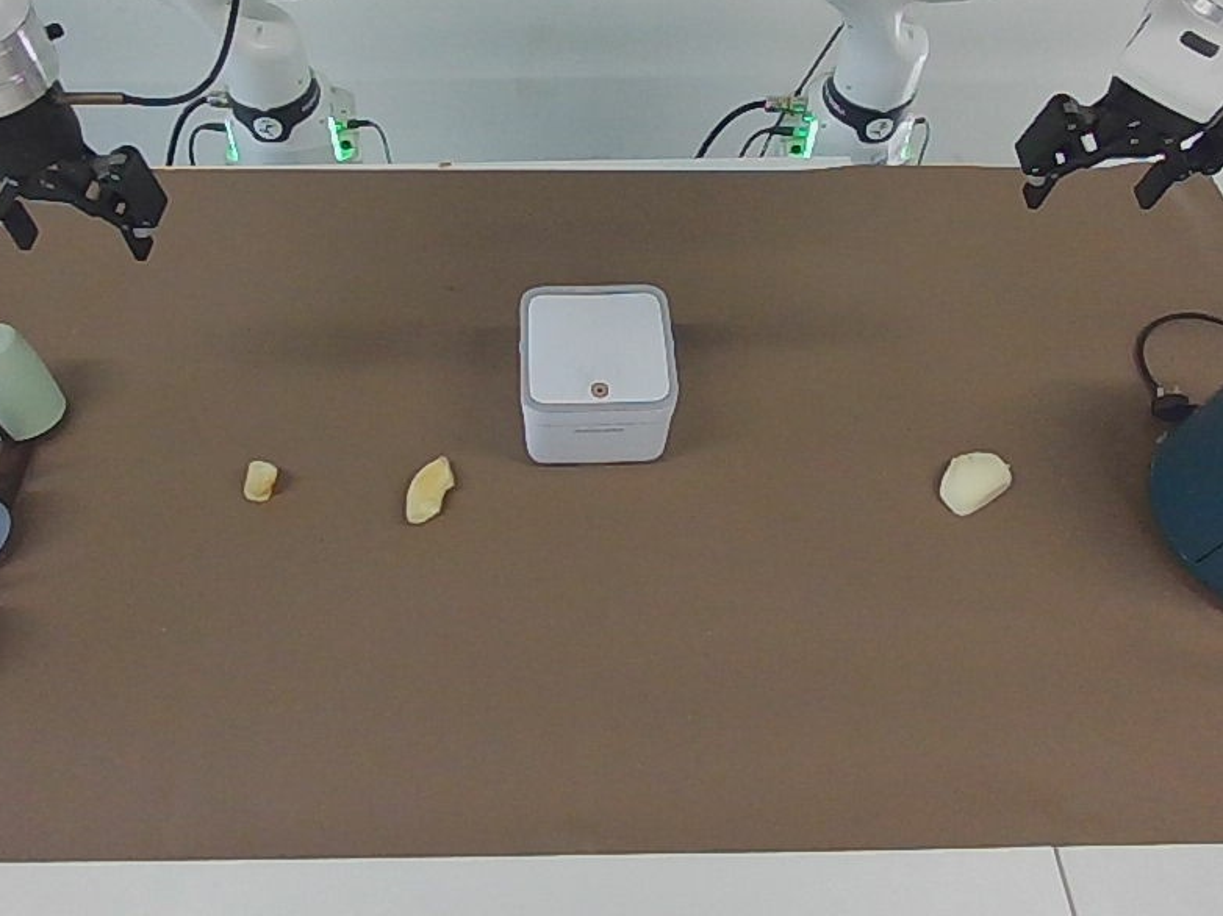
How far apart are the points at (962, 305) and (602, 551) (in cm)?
52.5
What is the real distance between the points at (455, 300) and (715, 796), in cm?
59.0
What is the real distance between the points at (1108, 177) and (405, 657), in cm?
70.2
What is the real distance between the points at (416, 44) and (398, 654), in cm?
129.3
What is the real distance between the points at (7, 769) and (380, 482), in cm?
39.4
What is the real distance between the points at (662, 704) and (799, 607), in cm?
16.2
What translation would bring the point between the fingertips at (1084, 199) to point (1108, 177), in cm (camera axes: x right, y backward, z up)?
-1.1, 5.3, 0.8
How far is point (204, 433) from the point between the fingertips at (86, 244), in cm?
30.4
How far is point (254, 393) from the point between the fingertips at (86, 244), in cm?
31.5
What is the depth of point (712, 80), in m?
1.933
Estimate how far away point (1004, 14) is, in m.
1.834
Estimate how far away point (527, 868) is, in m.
0.774
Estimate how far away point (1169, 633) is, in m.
0.902
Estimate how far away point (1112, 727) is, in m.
0.849
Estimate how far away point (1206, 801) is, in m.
0.814
